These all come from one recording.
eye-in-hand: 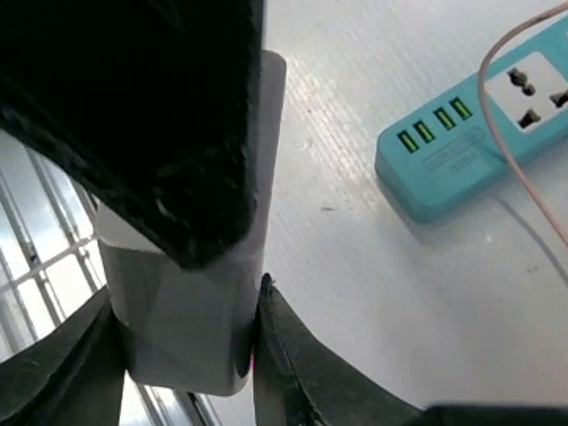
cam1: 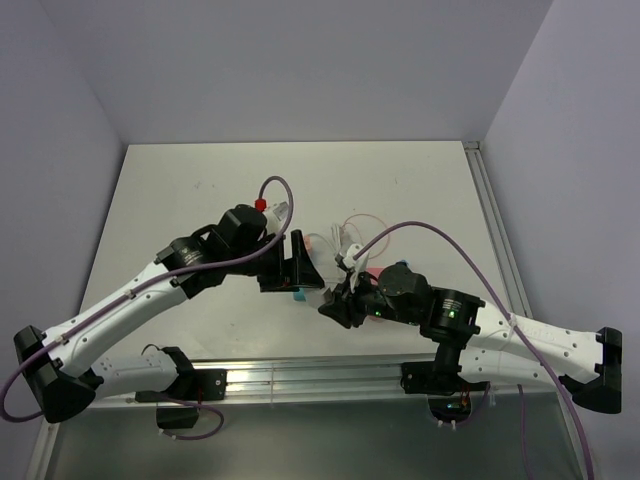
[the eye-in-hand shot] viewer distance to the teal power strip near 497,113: 0.322 m
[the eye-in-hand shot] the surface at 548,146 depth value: 0.335 m
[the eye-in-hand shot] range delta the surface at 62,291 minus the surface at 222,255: 0.262 m
